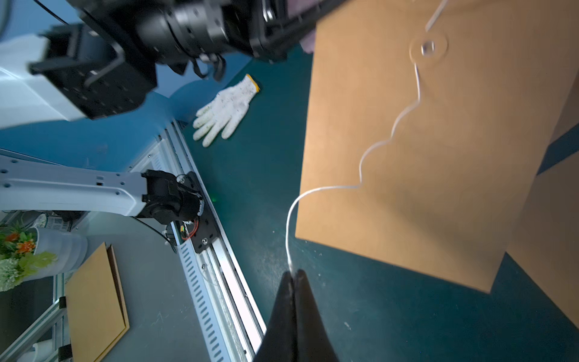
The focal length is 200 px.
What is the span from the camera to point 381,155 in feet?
0.544

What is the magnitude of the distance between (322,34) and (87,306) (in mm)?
819

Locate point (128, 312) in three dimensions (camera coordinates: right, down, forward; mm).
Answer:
(-401, 332, 503)

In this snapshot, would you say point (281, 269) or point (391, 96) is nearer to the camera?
point (391, 96)

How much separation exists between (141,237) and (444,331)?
69.3 centimetres

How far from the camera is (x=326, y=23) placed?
6.41 inches

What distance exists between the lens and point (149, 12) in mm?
175

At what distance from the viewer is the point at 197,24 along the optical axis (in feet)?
0.552

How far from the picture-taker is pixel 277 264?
0.402 meters

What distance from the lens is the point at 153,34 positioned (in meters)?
0.181

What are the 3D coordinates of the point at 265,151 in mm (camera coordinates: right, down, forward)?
(-61, -42, 501)

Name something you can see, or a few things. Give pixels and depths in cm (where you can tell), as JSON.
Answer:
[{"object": "white work glove", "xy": [226, 109], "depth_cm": 58.9}, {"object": "thin white string", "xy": [361, 165]}, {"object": "round clasp", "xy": [428, 48], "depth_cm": 14.4}]

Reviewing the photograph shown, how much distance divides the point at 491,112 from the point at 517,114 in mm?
15

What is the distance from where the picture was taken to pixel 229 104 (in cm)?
58.8

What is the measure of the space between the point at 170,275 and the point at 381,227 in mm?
520

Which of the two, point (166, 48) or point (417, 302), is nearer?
point (166, 48)

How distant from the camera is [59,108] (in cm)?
20.5

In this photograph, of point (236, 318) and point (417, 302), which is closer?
point (417, 302)
